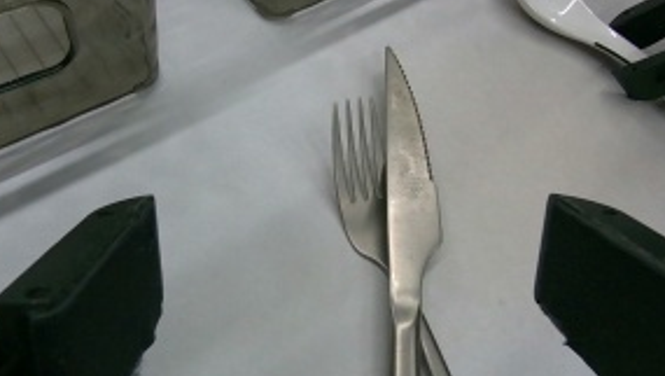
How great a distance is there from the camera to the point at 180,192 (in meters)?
0.19

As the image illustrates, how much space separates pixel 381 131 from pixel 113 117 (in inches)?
4.39

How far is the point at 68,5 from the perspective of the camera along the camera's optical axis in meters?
0.15

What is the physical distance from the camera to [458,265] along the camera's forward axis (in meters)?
0.20

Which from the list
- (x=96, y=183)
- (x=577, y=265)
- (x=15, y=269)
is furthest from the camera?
(x=96, y=183)

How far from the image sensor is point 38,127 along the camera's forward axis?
0.18 m

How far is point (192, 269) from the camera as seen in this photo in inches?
6.97

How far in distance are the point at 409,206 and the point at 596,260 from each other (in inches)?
4.53

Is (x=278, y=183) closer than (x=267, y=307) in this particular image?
No

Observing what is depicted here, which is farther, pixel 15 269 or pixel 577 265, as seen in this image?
pixel 15 269

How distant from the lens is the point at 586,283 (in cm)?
8.7

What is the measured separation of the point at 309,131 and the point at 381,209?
0.151 ft

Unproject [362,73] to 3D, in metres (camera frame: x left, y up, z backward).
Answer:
(-0.014, 0.054, -0.240)

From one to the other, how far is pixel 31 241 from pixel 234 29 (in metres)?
0.13

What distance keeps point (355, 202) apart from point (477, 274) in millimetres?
56

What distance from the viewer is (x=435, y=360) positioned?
7.07 inches

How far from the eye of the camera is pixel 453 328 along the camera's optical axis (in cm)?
19.0

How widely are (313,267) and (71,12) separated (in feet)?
0.38

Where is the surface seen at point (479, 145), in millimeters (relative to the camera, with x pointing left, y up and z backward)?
(-67, 19, -235)

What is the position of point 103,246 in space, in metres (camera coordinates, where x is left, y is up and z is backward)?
(0.035, -0.009, -0.076)

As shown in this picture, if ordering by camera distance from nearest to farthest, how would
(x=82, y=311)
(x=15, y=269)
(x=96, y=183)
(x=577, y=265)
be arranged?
(x=82, y=311)
(x=577, y=265)
(x=15, y=269)
(x=96, y=183)

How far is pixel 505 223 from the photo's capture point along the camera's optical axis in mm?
218
